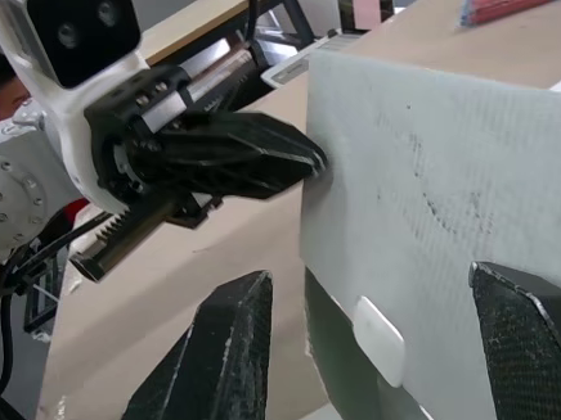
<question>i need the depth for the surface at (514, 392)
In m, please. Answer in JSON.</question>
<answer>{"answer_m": 0.079}</answer>
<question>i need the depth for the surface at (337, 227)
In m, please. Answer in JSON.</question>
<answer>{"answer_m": 0.168}</answer>
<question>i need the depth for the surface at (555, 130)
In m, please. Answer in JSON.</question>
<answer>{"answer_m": 0.087}</answer>
